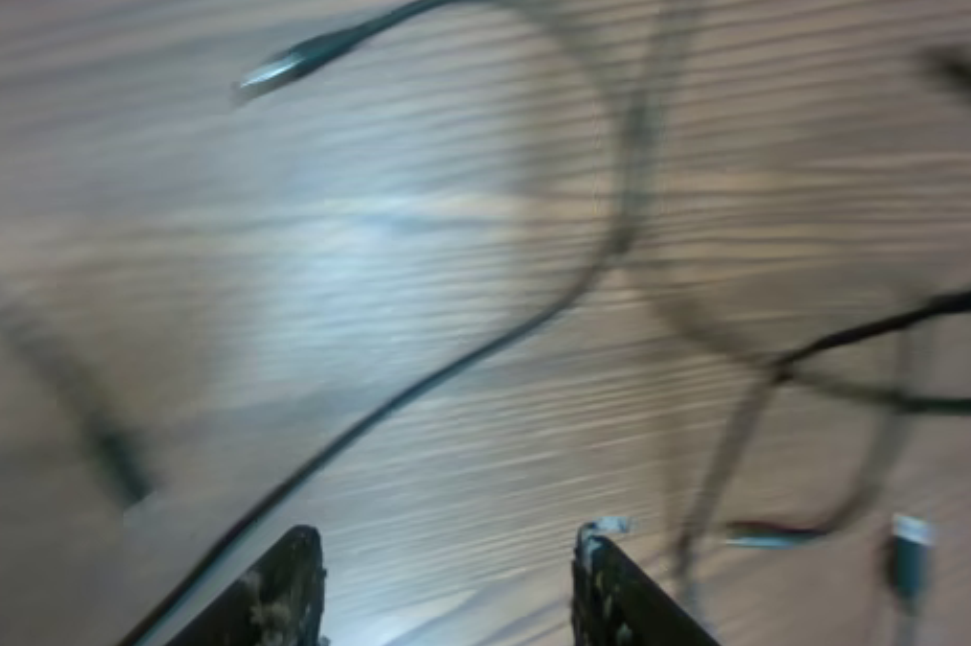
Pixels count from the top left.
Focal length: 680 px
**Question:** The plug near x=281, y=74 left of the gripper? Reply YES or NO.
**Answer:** YES

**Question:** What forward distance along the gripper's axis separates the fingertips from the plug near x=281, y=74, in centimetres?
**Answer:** Roughly 19.7 centimetres.

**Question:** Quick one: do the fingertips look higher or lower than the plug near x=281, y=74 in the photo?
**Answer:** Lower.

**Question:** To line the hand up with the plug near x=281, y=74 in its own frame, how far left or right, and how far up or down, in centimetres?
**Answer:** Left: 6.6 centimetres, up: 4.5 centimetres.

